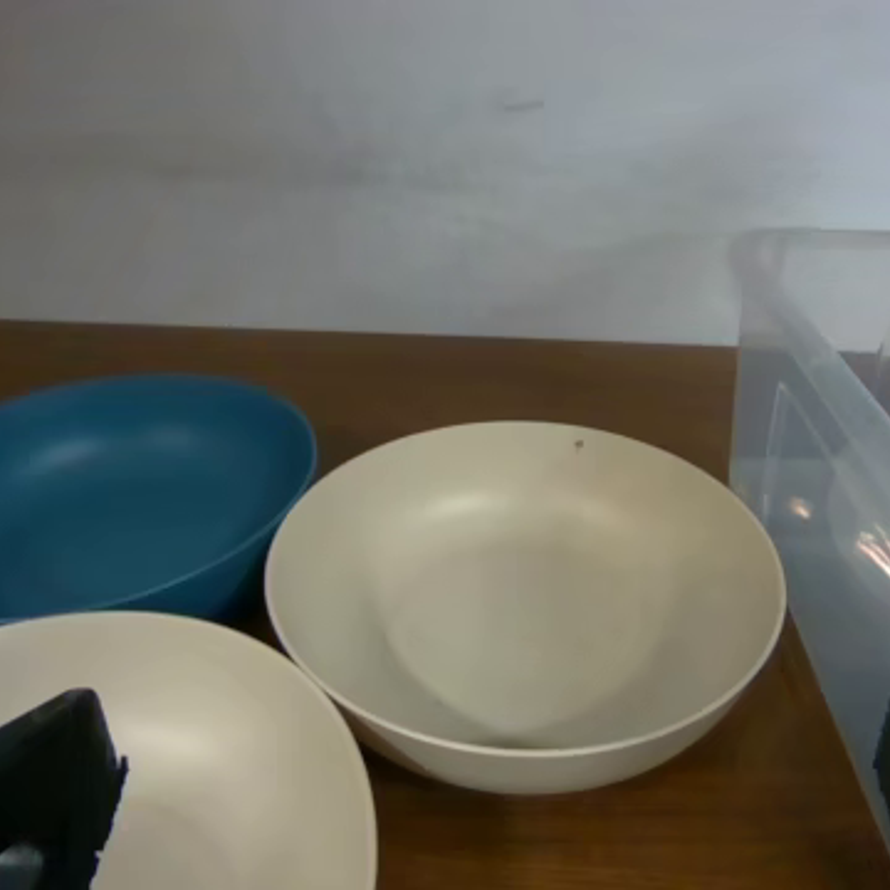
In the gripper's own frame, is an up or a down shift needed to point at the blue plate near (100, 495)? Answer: down
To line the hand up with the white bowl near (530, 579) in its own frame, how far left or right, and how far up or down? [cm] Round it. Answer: 1 centimetre right and 15 centimetres down
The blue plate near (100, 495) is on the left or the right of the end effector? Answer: left
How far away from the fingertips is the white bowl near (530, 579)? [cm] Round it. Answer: 28 centimetres
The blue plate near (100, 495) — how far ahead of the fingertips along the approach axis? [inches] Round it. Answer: 12 inches
